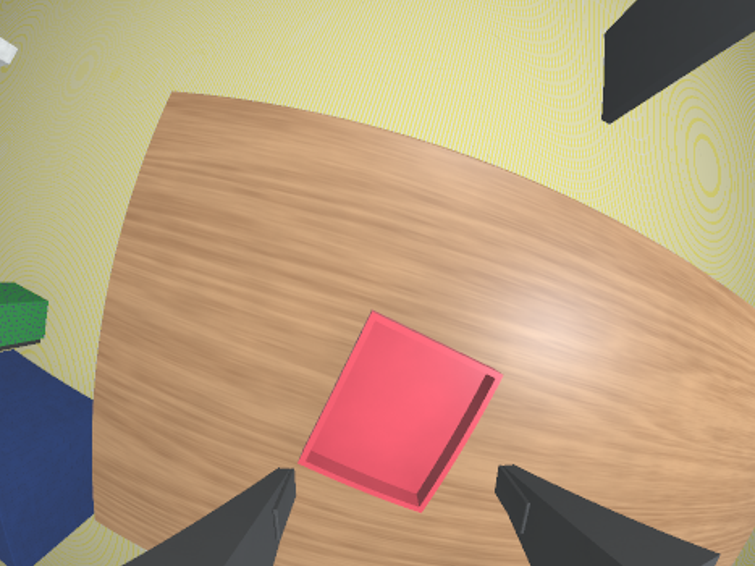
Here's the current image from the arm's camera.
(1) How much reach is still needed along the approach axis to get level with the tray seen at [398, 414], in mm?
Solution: The tray seen at [398, 414]: 185 millimeters.
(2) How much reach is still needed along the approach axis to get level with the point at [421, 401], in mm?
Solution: The point at [421, 401]: 185 millimeters.
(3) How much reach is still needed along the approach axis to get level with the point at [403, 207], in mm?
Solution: The point at [403, 207]: 185 millimeters.
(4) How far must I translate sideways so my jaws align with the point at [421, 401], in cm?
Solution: Best guess: 3.4 centimeters to the right.
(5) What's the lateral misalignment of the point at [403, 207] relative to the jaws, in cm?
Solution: Just about 1.8 centimeters to the right.
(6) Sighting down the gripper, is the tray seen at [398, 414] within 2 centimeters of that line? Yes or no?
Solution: no
